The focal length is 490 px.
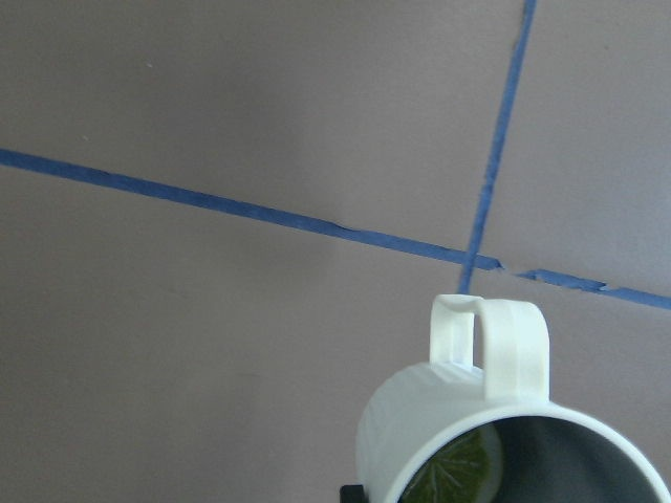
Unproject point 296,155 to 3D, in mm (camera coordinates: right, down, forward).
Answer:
(-28, -68, 338)

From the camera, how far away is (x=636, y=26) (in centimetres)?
38.6

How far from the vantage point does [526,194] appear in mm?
376

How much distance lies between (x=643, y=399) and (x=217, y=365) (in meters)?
0.354

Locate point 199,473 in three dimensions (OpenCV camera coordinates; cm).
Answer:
(-9.5, 15.3, 33.9)

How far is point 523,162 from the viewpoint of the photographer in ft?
1.226

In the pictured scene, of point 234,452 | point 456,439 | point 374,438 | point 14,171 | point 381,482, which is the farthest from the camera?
point 234,452

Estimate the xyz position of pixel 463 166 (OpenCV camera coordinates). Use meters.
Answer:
(0.095, -0.066, 0.364)

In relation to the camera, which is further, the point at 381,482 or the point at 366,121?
the point at 366,121

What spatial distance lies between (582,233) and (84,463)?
0.401m

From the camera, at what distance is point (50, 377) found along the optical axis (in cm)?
31.6

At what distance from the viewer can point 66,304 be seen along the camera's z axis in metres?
0.314

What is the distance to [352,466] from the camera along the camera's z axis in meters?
0.362

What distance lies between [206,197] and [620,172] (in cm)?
32.4

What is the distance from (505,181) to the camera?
1.220 feet

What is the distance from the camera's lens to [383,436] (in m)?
0.162

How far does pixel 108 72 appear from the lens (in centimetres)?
31.0

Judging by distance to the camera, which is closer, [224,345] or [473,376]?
[473,376]

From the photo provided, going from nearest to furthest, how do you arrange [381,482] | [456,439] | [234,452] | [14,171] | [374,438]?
[381,482]
[374,438]
[456,439]
[14,171]
[234,452]

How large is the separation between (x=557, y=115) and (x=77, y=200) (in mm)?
350

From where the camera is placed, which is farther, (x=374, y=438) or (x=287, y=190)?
(x=287, y=190)

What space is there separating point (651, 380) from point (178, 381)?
0.384 meters

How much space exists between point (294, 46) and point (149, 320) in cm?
20.9
